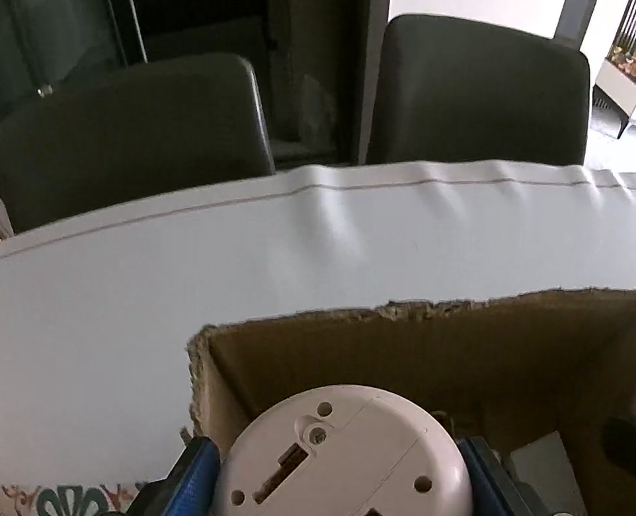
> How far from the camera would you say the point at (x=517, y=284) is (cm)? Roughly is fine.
Approx. 35 cm
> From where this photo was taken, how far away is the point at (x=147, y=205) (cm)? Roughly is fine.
Approx. 42 cm
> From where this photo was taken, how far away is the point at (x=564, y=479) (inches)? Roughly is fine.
Approx. 8 in
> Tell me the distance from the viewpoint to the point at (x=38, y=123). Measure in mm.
Approx. 399 mm
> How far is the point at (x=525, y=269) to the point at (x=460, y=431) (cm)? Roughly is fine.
Approx. 18 cm
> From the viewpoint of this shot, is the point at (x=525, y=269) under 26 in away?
Yes
